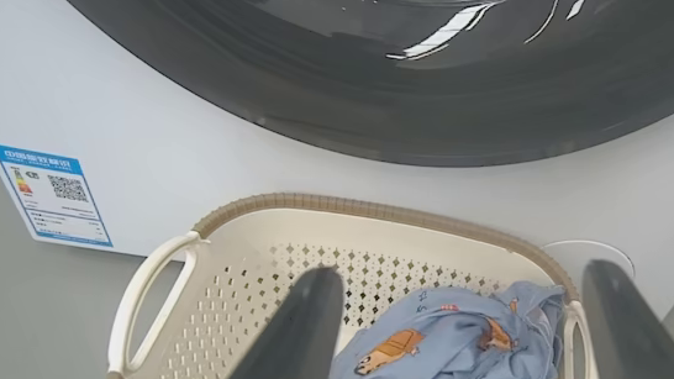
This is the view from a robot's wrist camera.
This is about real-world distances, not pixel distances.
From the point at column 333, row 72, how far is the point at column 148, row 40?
It's about 10.1 cm.
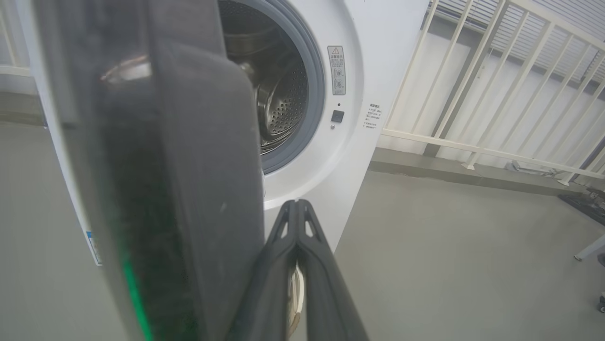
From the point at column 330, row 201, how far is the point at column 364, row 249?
It's about 34.1 cm.
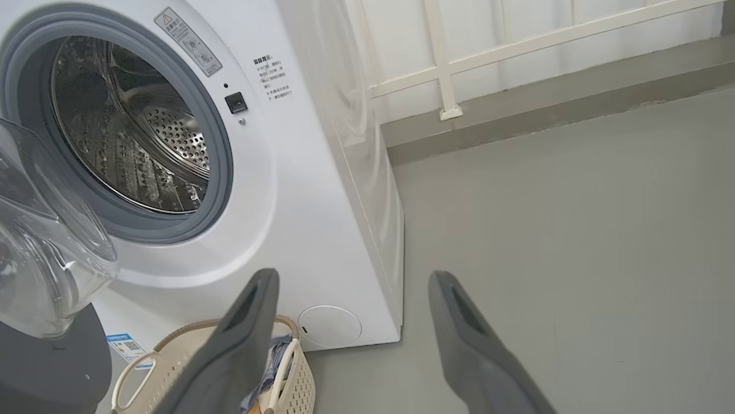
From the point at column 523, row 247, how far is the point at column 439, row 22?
It's about 70.0 cm.
